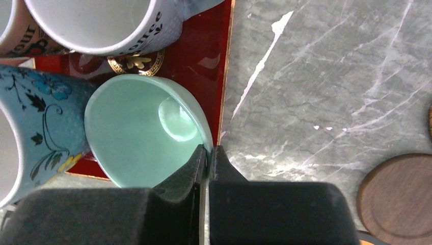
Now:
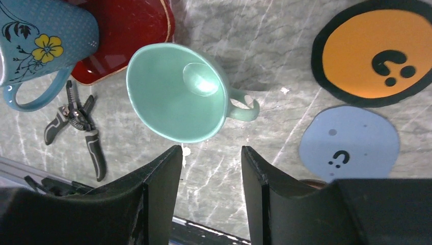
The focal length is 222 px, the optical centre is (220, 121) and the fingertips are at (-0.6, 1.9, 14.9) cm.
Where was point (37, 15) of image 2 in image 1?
[77, 134]
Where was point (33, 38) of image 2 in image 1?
[59, 165]
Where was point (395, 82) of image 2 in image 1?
out of view
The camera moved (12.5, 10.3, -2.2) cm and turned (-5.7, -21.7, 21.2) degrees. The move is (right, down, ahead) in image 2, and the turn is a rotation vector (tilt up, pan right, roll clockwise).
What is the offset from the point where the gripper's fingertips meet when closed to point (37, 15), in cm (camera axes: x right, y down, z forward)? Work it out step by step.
Match in image 1: (77, 134)
Lens distortion: small
Without the rotation = (77, 134) rotated by (5.7, 21.7, -21.2) degrees = (184, 141)
Disparity in x = 184 - 37 = 147 px
Pixels from centre = 184 - 220 = -36 px
Depth = (focal length · move right - pixels from centre · move ahead) / disparity = (222 · 12.5 - (-36) · (-2.2)) / 147 = (2775 - 79.2) / 147 = 2695.8 / 147 = 18.3 cm
Right of the camera ≈ -15.2 cm
Down from the camera ≈ -8.9 cm
Offset = (right, down, depth) - fingertips = (-15.2, -8.9, 18.3) - (-0.6, 1.9, 14.9) = (-14.6, -10.8, 3.4) cm
Between the fingers? no
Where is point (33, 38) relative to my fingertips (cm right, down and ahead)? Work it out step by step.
Match in image 1: (59, 165)
Lens distortion: small
Without the rotation = (59, 165) rotated by (5.7, 21.7, -21.2) degrees = (181, 169)
Disparity in x = 181 - 33 = 148 px
Pixels from centre = 181 - 220 = -39 px
Depth = (focal length · move right - pixels from centre · move ahead) / disparity = (222 · 12.5 - (-39) · (-2.2)) / 148 = (2775 - 85.8) / 148 = 2689.2 / 148 = 18.2 cm
Right of the camera ≈ -15.5 cm
Down from the camera ≈ -6.9 cm
Offset = (right, down, depth) - fingertips = (-15.5, -6.9, 18.2) - (-0.6, 1.9, 14.9) = (-14.9, -8.8, 3.3) cm
Between the fingers? no
